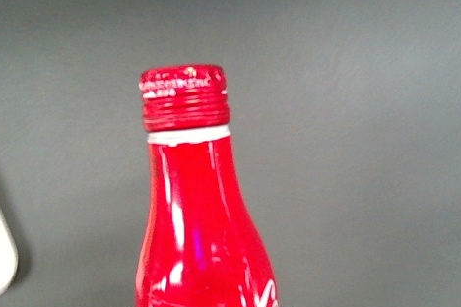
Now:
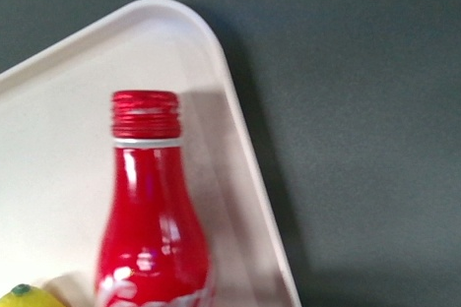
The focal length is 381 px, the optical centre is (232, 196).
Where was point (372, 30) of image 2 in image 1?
[0, 21]
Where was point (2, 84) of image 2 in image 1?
out of view
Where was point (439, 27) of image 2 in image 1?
[30, 23]
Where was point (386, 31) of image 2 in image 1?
[7, 23]
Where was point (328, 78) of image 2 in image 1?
out of view
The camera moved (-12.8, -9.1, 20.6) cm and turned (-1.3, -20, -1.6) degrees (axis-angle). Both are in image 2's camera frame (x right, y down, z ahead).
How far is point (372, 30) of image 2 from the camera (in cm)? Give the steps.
Match in image 1: (0, 21)
Lens distortion: small
With the camera's turn undone = (0, 21) rotated by (1.3, 20, 1.6) degrees = (159, 30)
Parallax in x = 159 - 372 = -213 px
Pixels from centre = 159 - 232 = -73 px
Depth = (focal length * move right - pixels from centre * move ahead) / parallax = (381 * (-12.8) - (-73) * 20.6) / (-213) = (-4876.8 - (-1503.8)) / (-213) = -3373 / (-213) = 15.8 cm
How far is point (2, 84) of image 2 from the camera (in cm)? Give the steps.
Match in image 1: out of view, so can't triangulate
Depth ≈ 20.8 cm
